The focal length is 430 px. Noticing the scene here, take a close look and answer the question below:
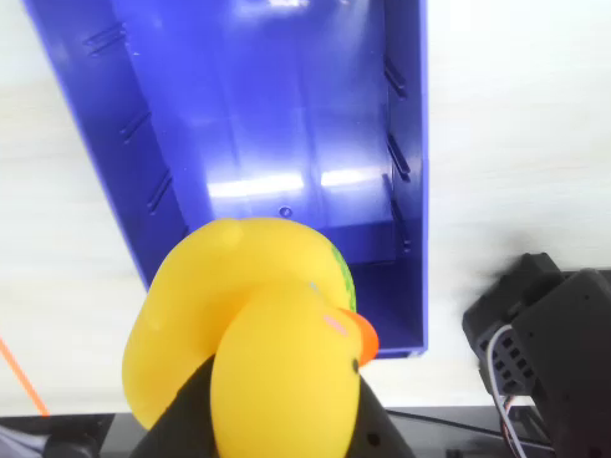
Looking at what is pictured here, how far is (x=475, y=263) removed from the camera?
0.797 ft

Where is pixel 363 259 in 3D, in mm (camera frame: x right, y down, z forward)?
(31, 16, 238)

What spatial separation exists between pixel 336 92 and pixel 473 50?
60 millimetres

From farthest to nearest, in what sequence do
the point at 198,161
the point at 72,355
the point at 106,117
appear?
1. the point at 72,355
2. the point at 198,161
3. the point at 106,117

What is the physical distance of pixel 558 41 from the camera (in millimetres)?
205

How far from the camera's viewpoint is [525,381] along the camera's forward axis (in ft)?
0.807

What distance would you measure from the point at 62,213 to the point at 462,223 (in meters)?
0.218

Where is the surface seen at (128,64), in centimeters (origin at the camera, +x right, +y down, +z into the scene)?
(-8.0, -7.5, 18.8)

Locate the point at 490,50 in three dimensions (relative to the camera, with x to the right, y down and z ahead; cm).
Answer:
(7.9, -7.7, 20.5)

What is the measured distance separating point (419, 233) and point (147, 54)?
0.142m

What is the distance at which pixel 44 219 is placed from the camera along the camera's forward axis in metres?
0.234

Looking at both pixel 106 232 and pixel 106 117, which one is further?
pixel 106 232

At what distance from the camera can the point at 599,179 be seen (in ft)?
0.748

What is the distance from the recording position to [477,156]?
22.1cm

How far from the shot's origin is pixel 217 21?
18.9 centimetres

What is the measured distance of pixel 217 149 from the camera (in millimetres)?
212

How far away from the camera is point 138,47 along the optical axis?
0.190m

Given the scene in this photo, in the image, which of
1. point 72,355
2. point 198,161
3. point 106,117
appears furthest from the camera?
point 72,355

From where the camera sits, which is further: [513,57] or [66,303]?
[66,303]

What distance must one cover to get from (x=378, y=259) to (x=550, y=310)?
7.7 cm

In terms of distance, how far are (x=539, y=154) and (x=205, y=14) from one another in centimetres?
16.6

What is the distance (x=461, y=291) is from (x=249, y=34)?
0.566 ft
